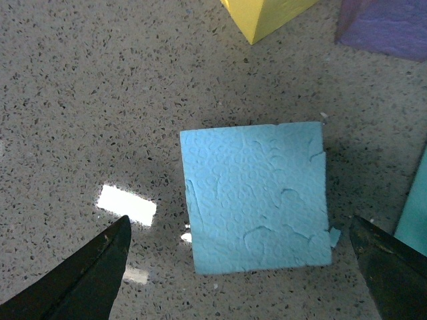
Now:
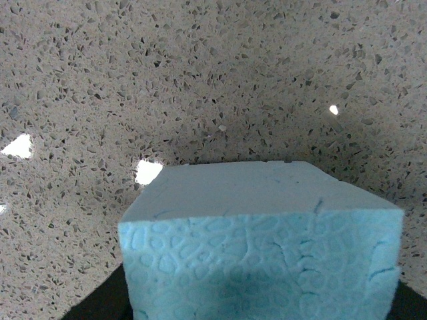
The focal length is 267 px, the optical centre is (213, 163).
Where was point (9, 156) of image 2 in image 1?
out of view
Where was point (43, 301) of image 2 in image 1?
out of view
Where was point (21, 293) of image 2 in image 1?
out of view
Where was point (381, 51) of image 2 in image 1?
out of view
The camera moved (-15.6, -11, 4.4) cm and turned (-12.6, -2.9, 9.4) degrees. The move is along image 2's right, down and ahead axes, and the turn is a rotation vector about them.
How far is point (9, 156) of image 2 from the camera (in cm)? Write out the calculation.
Same point in image 1: out of view, so can't triangulate
Depth by eye ≈ 11.6 cm
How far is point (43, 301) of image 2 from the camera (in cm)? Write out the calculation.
Same point in image 1: out of view, so can't triangulate
Depth by eye ≈ 13.0 cm
